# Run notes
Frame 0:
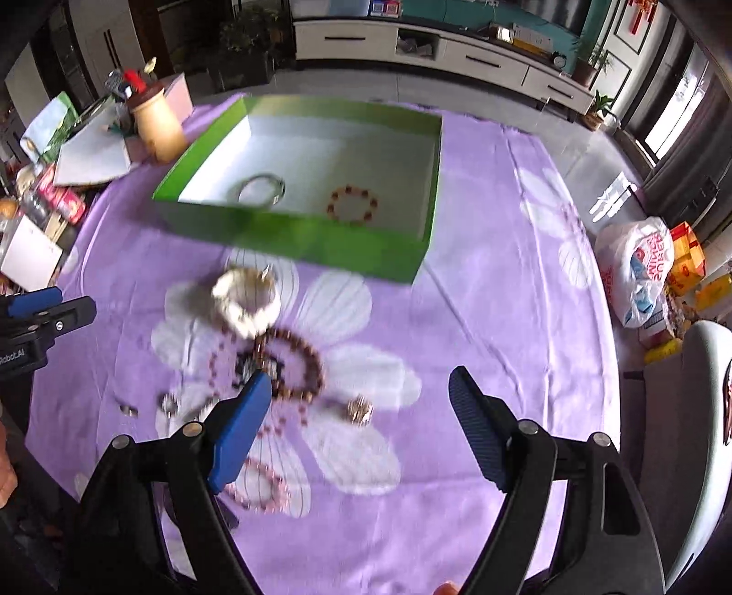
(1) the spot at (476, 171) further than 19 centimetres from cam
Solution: yes
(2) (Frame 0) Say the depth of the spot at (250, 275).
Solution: around 25 centimetres
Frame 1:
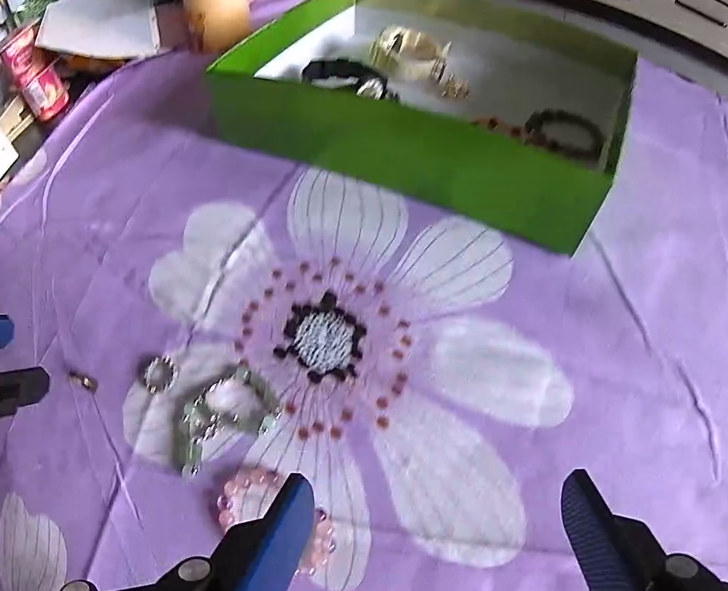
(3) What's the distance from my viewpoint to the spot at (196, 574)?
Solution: around 7 centimetres
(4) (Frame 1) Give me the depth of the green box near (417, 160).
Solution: around 26 centimetres
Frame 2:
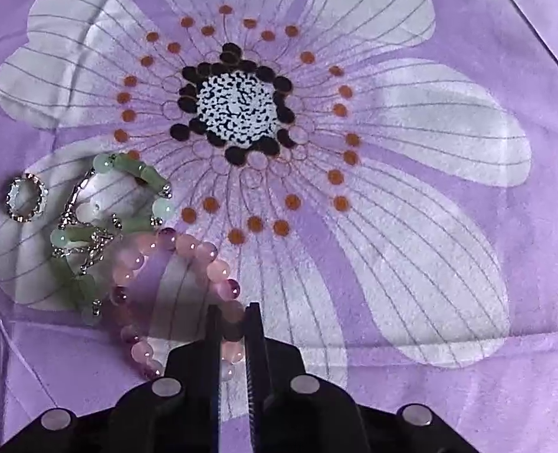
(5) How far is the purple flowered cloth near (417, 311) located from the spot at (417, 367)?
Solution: around 2 centimetres
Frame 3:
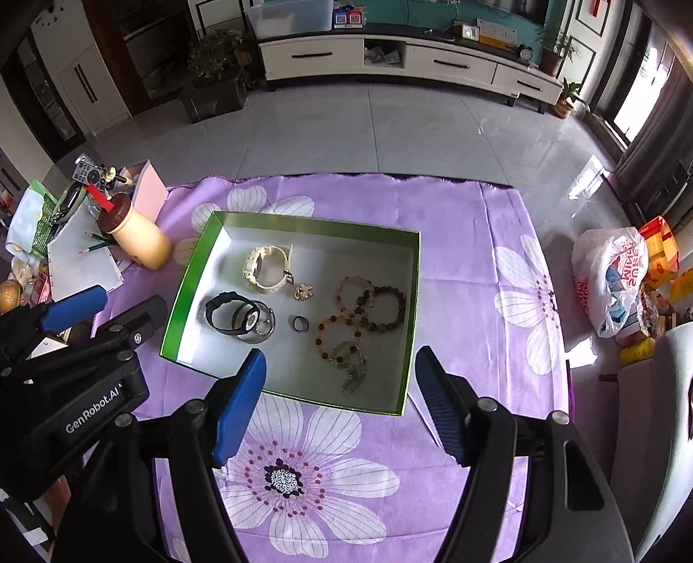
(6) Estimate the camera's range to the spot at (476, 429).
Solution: around 7 centimetres
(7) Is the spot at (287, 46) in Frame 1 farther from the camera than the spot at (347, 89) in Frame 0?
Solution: no
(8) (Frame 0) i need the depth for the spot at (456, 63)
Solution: around 119 centimetres
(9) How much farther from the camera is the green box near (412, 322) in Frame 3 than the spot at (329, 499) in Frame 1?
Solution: 7 centimetres
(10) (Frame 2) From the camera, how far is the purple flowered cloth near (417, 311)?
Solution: around 13 centimetres
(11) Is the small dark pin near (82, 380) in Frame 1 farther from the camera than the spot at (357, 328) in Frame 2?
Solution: yes
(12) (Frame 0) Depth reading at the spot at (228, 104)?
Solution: around 39 centimetres
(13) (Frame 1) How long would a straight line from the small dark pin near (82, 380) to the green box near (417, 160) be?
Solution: around 25 centimetres
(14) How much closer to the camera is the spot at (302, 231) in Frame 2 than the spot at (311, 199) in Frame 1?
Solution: 17 centimetres
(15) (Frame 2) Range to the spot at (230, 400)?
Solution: around 12 centimetres
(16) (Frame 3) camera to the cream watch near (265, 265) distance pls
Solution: around 37 centimetres
